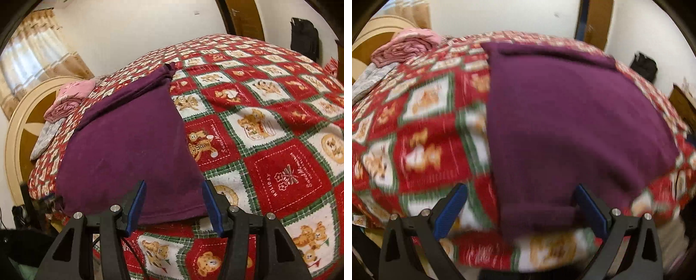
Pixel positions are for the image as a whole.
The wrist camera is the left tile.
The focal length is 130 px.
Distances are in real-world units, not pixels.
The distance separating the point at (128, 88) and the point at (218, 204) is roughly 467mm.
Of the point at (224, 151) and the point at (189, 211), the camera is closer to the point at (189, 211).
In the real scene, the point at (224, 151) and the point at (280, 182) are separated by 91mm, point to point.
